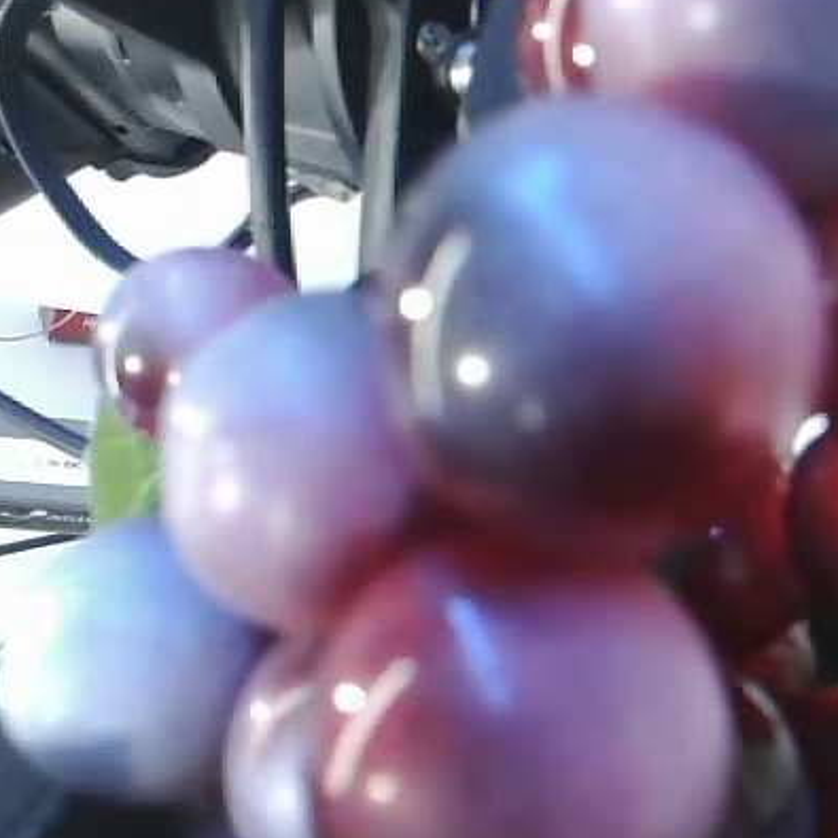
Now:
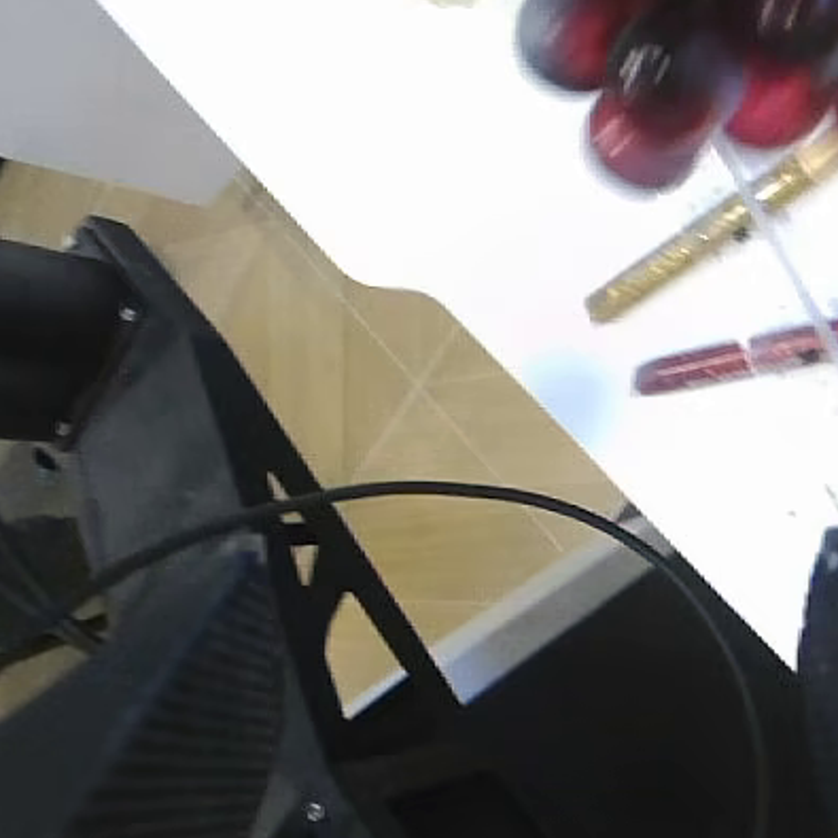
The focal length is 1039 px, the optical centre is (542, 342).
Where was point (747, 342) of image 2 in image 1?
out of view
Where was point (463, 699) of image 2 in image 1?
out of view
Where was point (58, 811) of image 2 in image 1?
on the gripper
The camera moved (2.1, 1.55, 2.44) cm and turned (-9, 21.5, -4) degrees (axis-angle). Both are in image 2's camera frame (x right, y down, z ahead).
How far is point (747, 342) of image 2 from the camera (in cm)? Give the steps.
Match in image 1: out of view, so can't triangulate
Depth by eye ≈ 36.8 cm
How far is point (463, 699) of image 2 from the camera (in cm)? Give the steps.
Match in image 1: out of view, so can't triangulate
Depth by eye ≈ 64.5 cm
